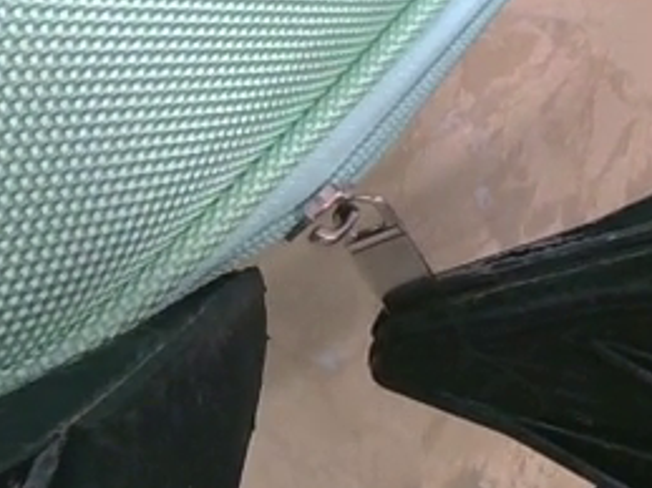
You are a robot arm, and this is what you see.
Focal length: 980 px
**Question:** The point at (303,300) — depth (centimeters)? No need to be exact.
**Answer:** About 26 centimeters.

**Question:** In three-dimensional space, how far apart are the point at (185,232) and the point at (326,345) (centimeters)? No need to be exact.
**Answer:** About 14 centimeters.

**Question:** The point at (212,64) further away than the point at (94,438)?
**Answer:** Yes.

**Question:** Which has the larger depth value, the point at (326,345) or the point at (185,232)?
**Answer:** The point at (326,345).

**Question:** Compare the depth of the point at (542,260) and the point at (81,61); which is closer to the camera?
**Answer:** The point at (81,61).

